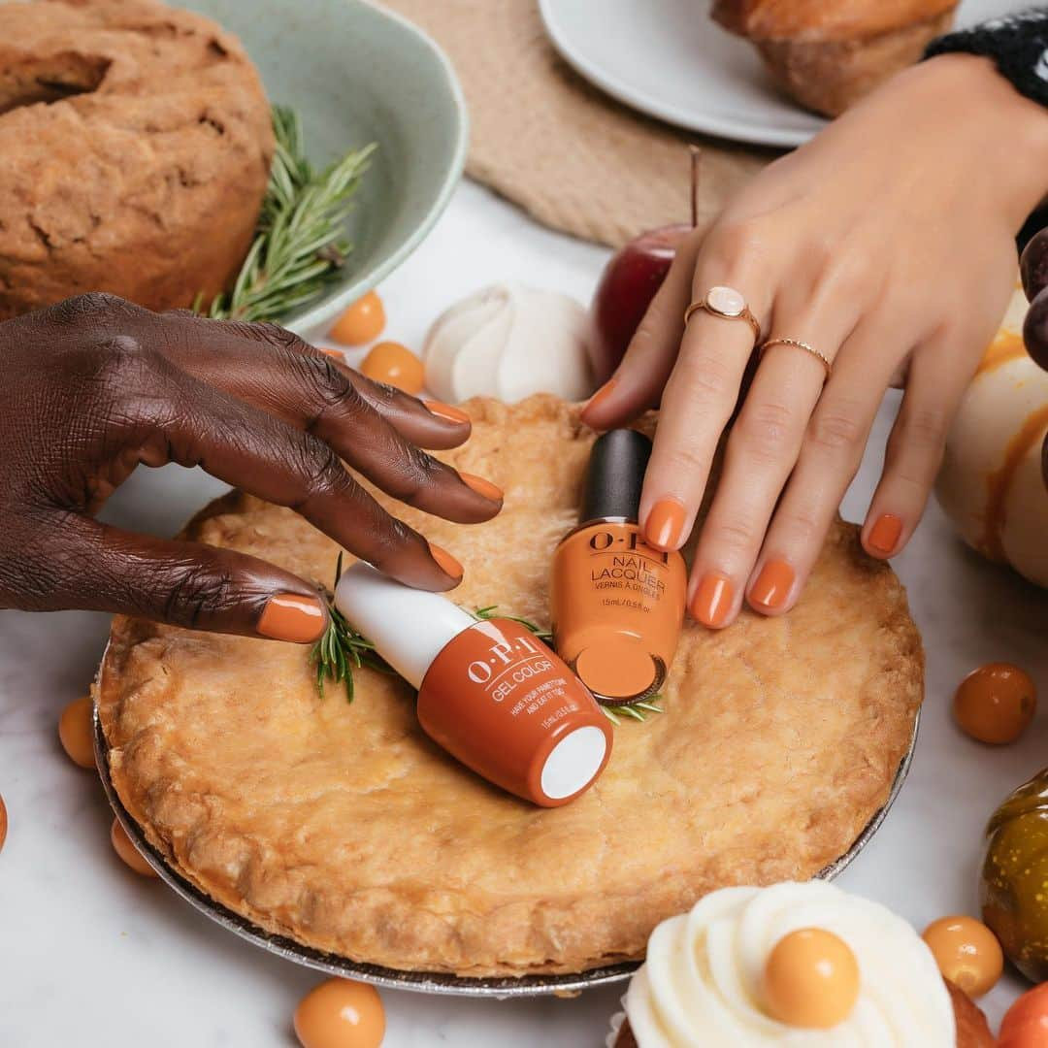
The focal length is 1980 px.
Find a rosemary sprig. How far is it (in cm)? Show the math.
Location: (364, 654)
Edge pixels: (316, 644), (659, 698)
Apparent span = √((659 - 316)² + (698 - 644)²) = 347 px
Actual span ≈ 10.0 cm
Distance = focal length · actual span / apparent span = 1980 · 10.0 / 347 = 57.1 cm
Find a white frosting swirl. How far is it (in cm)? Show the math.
Location: (509, 347)
Edge pixels: (423, 351), (587, 339)
Apparent span = √((587 - 423)² + (351 - 339)²) = 164 px
Actual span ≈ 6.0 cm
Distance = focal length · actual span / apparent span = 1980 · 6.0 / 164 = 72.4 cm
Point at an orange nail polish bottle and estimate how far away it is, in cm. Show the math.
Location: (616, 580)
Edge pixels: (612, 430), (620, 703)
Apparent span = √((620 - 612)² + (703 - 430)²) = 273 px
Actual span ≈ 7.7 cm
Distance = focal length · actual span / apparent span = 1980 · 7.7 / 273 = 55.8 cm
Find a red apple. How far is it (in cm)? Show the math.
Location: (629, 293)
Edge pixels: (593, 376), (663, 226)
Apparent span = √((663 - 593)² + (376 - 226)²) = 166 px
Actual span ≈ 5.9 cm
Distance = focal length · actual span / apparent span = 1980 · 5.9 / 166 = 70.4 cm
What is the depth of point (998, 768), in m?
0.595
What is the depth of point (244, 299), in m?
0.717
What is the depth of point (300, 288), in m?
0.743
